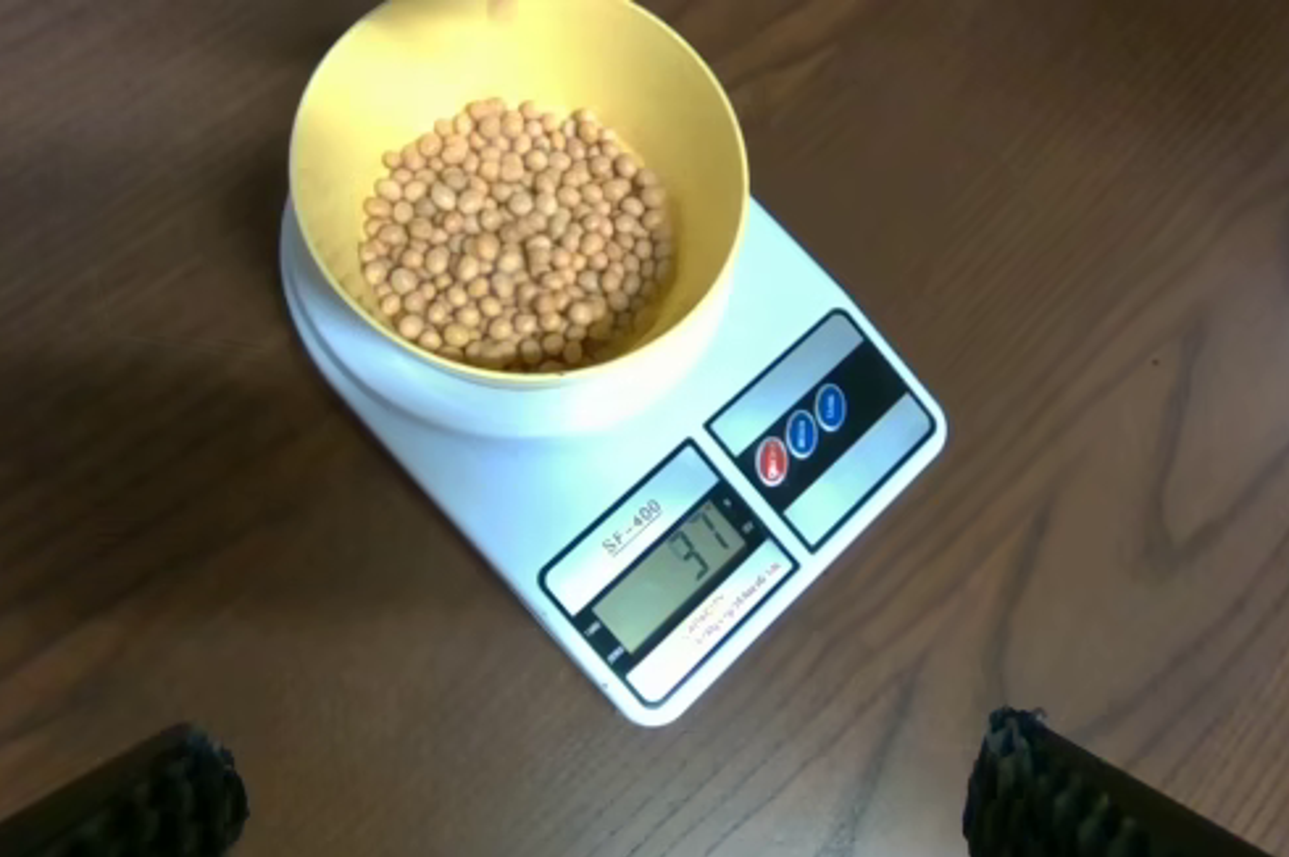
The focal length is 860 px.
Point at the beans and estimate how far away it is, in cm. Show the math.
Location: (516, 224)
Endpoints: (361, 209), (675, 263)
Span in the image = sqrt((675 - 361)^2 + (263 - 209)^2) = 319 px
True span: about 9.5 cm
Depth = focal length * true span / span in the image = 860 * 9.5 / 319 = 25.6 cm
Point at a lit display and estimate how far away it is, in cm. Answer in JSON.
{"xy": [677, 571], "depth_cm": 26.7}
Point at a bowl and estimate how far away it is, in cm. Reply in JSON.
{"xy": [345, 106], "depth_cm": 23.0}
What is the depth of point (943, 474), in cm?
30.8
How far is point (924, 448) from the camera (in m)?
0.292
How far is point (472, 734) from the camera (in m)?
0.264
